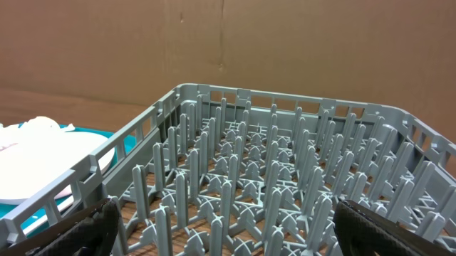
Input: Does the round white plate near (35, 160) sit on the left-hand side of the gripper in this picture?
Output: Yes.
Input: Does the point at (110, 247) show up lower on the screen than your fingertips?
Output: Yes.
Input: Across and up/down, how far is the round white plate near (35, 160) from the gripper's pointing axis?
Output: Left: 32.1 cm / down: 14.0 cm.
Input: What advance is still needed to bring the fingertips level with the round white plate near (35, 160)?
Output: ~25.3 cm.
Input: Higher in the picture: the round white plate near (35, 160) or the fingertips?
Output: The round white plate near (35, 160).
